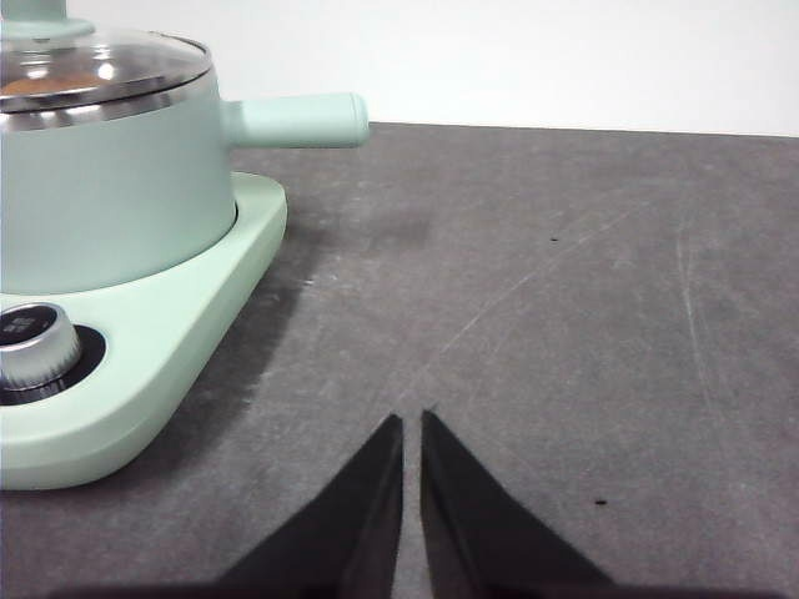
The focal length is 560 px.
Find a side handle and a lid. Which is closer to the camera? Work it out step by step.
Side handle: pixel (331, 119), depth ~ 32.9 cm
Lid: pixel (59, 63), depth ~ 24.9 cm
Depths: 24.9 < 32.9
Closer: lid
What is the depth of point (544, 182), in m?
0.54
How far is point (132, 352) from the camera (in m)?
0.24
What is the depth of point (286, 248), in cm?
42.8
